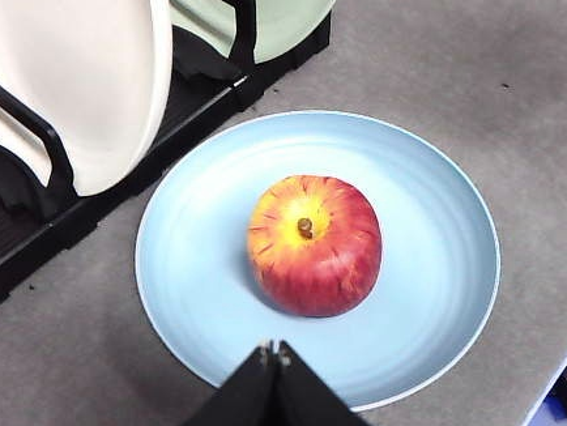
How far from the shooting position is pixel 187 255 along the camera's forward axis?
0.35m

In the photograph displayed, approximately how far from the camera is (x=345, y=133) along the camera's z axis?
385 mm

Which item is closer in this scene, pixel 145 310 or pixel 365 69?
pixel 145 310

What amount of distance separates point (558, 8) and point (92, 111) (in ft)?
1.24

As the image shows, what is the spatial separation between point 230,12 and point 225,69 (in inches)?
1.74

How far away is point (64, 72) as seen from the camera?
1.201ft

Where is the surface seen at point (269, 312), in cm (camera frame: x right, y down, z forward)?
(-0.8, 5.6, 32.6)

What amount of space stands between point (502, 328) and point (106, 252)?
236 millimetres

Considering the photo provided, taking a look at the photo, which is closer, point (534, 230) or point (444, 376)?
point (444, 376)

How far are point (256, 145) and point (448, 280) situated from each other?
0.15 meters

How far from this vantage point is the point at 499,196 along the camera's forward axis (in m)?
0.38

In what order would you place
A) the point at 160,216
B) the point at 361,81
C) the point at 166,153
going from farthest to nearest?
the point at 361,81 → the point at 166,153 → the point at 160,216

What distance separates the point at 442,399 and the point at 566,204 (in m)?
0.16

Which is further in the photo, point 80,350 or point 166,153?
point 166,153

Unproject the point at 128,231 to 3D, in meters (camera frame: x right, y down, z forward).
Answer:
(-0.098, 0.012, 0.374)

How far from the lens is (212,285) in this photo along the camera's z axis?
33.8 centimetres

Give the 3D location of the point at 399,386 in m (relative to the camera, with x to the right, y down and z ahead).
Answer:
(0.056, 0.084, 0.287)

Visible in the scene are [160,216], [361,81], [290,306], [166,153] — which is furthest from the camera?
[361,81]

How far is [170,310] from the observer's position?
32.2cm

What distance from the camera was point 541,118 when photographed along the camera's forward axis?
0.42m

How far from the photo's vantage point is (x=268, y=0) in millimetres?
423

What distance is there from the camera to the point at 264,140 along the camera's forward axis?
392 millimetres

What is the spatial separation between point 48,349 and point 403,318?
196 mm
